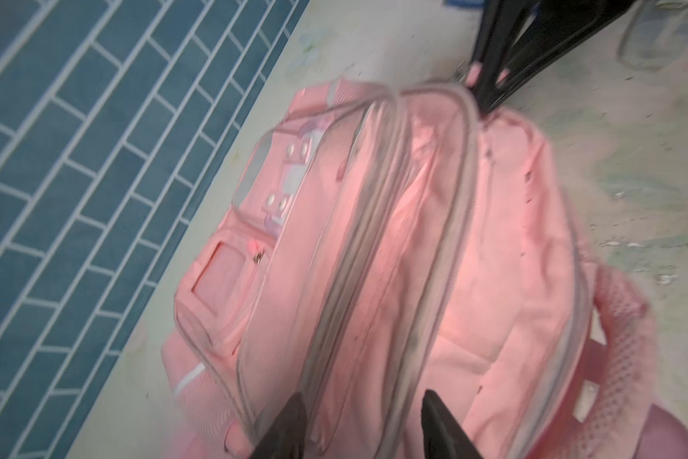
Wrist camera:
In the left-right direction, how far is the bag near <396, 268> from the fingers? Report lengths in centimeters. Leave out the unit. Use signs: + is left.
-2.1
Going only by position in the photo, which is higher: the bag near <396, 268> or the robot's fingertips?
the bag near <396, 268>
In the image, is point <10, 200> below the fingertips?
no
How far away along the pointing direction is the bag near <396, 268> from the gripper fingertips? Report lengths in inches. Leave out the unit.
2.6
